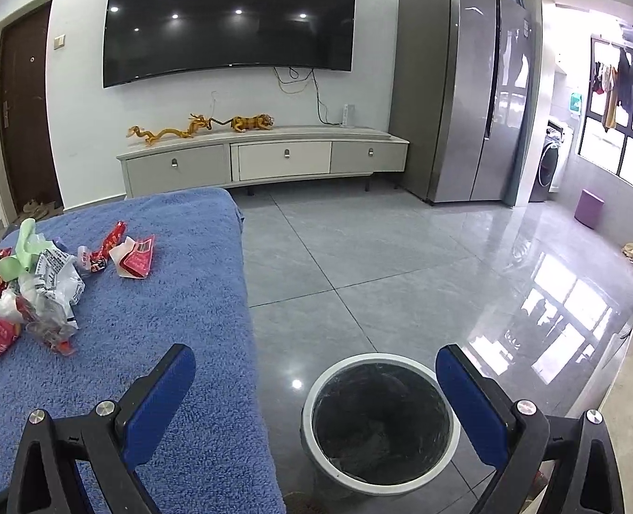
The picture puts the point at (x=387, y=31) at a depth of 5.1 feet.
The depth at the point at (x=313, y=66) is 5.0 feet.
The estimated depth of the point at (x=554, y=221) from the camera is 6.4 feet.
The distance from the camera to the point at (x=206, y=110) exceeds that to the point at (x=131, y=183) by 0.7 feet.
Between the point at (x=387, y=31) and the point at (x=206, y=110), the distance is 4.6 feet.
Along the camera's viewing axis, the point at (x=371, y=217) is 5.1 feet out.
The point at (x=371, y=217) and the point at (x=131, y=183) sit about 4.4 feet from each other.
